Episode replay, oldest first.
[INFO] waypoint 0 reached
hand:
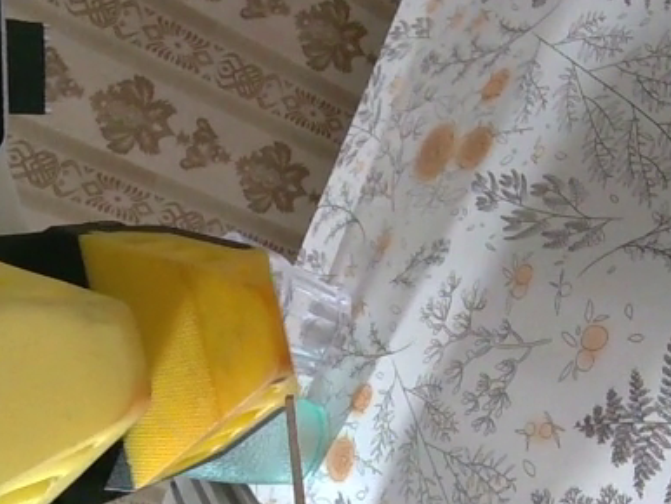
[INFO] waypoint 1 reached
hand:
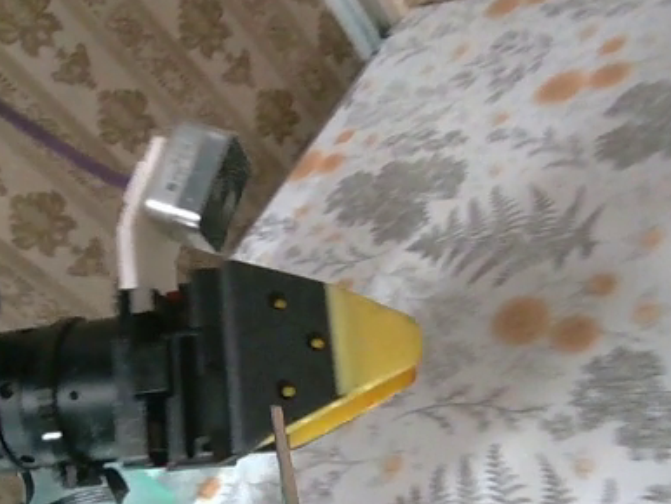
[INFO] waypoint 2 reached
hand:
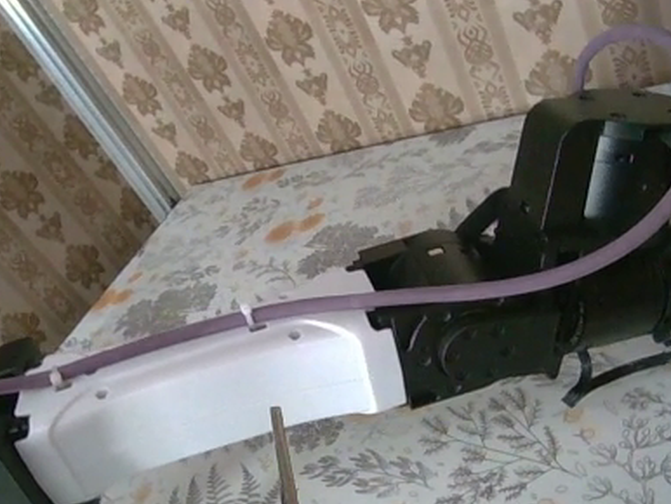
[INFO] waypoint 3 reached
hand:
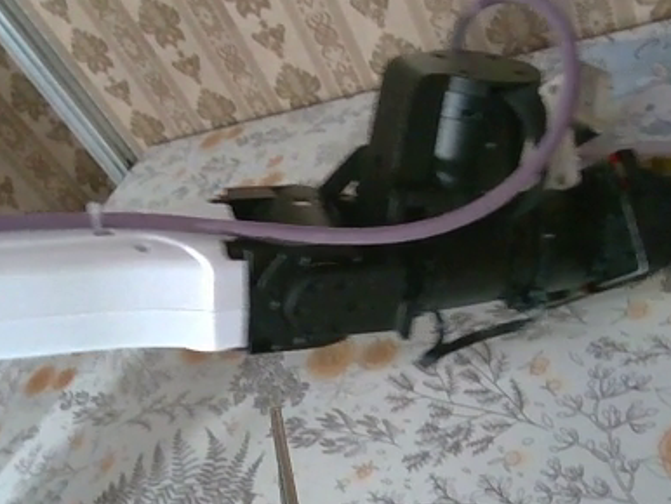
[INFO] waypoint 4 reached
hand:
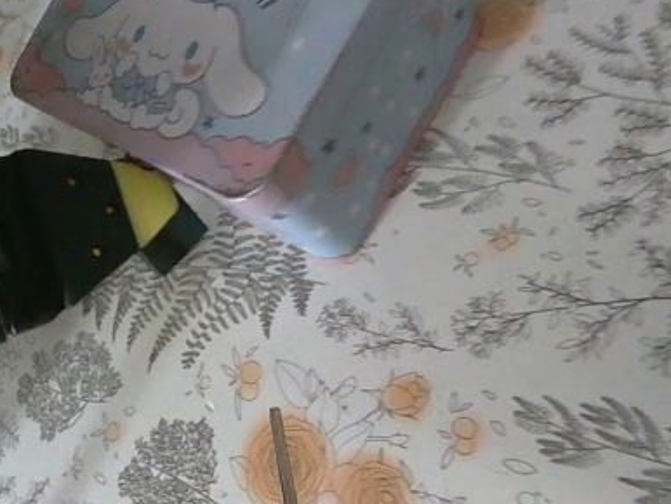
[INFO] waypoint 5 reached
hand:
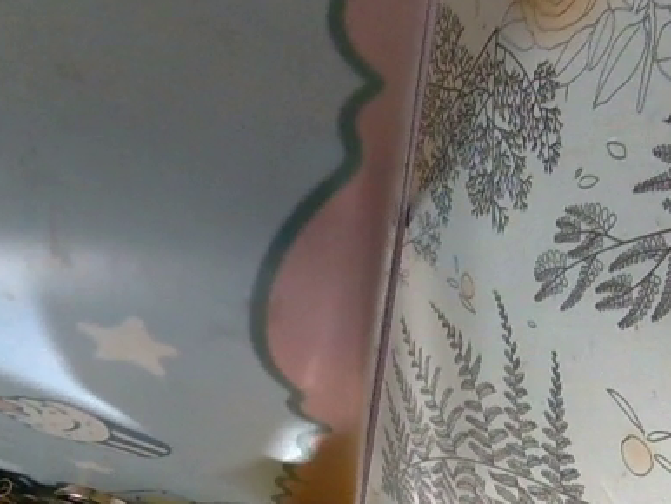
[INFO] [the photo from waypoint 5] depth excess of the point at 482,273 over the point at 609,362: 1.9 inches.
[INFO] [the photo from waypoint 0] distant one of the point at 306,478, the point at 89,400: The point at 306,478.
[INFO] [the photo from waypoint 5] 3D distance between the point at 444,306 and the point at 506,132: 2.5 inches.
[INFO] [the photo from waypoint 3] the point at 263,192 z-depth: 13.4 inches.
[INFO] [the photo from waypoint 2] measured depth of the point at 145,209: 43.4 inches.
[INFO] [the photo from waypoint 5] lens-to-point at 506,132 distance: 6.6 inches.
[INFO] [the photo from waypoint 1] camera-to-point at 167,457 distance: 8.2 inches.
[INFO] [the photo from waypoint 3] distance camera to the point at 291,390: 20.4 inches.
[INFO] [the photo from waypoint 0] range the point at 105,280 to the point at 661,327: 8.3 inches.
